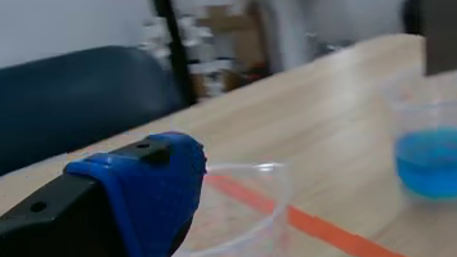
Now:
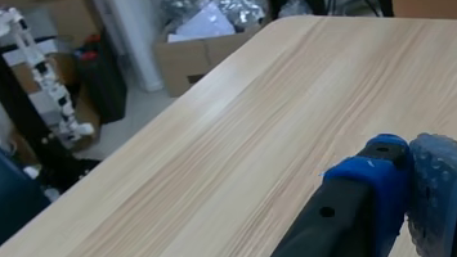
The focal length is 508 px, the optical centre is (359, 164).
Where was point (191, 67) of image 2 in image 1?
hidden
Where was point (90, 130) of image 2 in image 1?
hidden
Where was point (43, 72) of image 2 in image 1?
[213, 80]
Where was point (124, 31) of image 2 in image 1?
[283, 63]
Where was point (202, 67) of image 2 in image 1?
hidden
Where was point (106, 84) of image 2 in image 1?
hidden
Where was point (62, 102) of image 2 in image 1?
hidden
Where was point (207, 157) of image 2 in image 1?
[296, 98]
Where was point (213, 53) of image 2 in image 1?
hidden
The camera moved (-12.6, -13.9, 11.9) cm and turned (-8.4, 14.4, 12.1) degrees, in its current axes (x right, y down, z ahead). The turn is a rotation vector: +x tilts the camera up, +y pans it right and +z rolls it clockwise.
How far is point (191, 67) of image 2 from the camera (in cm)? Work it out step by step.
Same point in image 1: hidden, so can't triangulate
Depth by eye ≈ 218.0 cm
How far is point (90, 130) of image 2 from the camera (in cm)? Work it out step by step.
Same point in image 1: hidden, so can't triangulate
Depth by eye ≈ 189.5 cm
